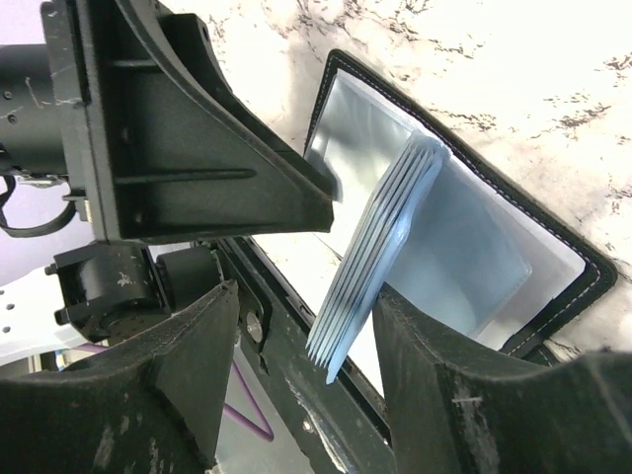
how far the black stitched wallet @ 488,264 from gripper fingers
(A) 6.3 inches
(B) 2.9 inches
B
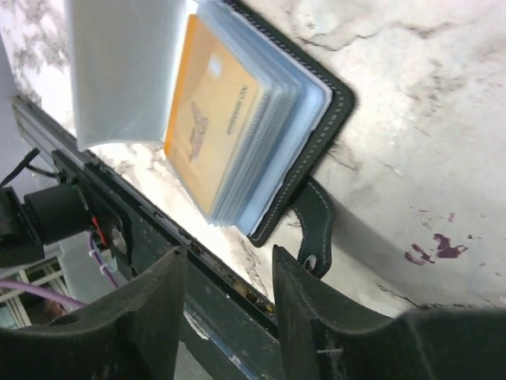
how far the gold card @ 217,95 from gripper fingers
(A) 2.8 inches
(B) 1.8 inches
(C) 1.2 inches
A
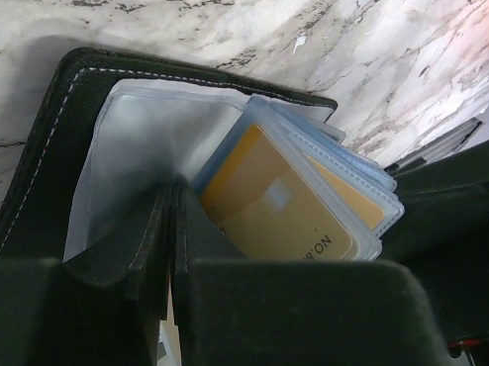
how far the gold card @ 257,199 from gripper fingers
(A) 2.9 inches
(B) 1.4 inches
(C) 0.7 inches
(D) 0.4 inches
B
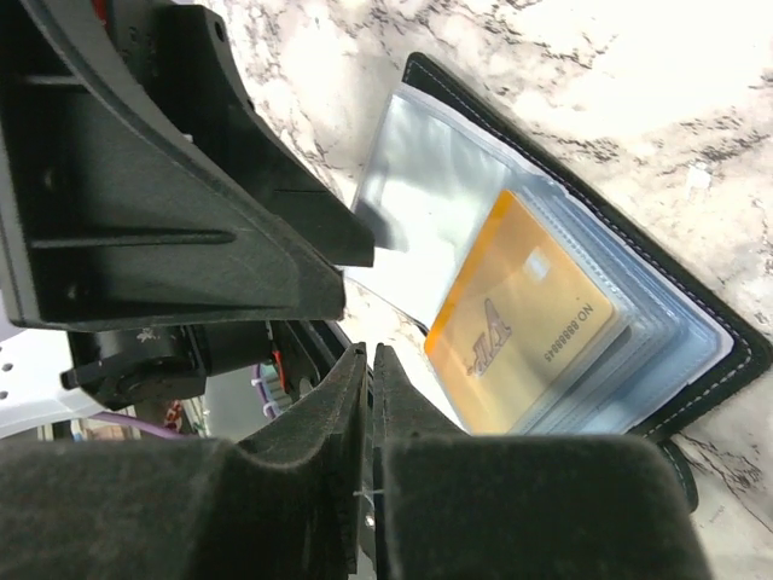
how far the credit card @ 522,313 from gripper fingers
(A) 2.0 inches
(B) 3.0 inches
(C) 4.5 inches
A
